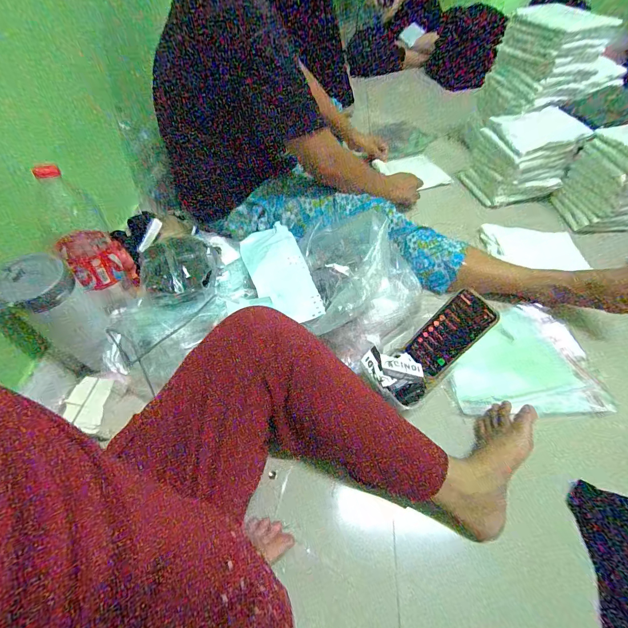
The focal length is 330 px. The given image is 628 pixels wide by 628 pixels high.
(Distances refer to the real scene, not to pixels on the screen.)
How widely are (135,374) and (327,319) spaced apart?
34.4cm

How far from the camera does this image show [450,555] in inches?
19.71

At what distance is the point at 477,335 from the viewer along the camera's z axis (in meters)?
0.533

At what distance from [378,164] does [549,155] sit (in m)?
0.416

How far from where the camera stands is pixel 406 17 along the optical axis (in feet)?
4.342

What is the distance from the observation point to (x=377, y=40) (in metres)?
1.395

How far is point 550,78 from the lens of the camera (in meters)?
0.788

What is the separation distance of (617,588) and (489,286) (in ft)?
1.614

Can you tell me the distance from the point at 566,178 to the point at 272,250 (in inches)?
31.55

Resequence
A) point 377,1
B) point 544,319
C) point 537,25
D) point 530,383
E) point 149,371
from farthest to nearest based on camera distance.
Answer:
1. point 377,1
2. point 537,25
3. point 544,319
4. point 530,383
5. point 149,371

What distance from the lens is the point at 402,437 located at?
460 mm

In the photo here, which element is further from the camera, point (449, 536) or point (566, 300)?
point (566, 300)

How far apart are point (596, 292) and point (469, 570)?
0.528m

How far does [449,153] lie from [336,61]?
462 mm

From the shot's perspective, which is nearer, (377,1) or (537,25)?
(537,25)

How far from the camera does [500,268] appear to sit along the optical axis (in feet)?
2.188

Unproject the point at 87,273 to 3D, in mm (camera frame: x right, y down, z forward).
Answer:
(-357, -63, 513)

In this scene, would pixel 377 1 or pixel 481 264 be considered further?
pixel 377 1

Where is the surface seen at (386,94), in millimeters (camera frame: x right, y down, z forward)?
(293, -885, 1315)

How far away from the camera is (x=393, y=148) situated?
1.035 meters

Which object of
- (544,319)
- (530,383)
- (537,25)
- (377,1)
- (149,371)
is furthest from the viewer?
(377,1)

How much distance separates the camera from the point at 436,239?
68.8cm

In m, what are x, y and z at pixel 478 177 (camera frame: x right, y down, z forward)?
(0.444, -0.370, 0.883)
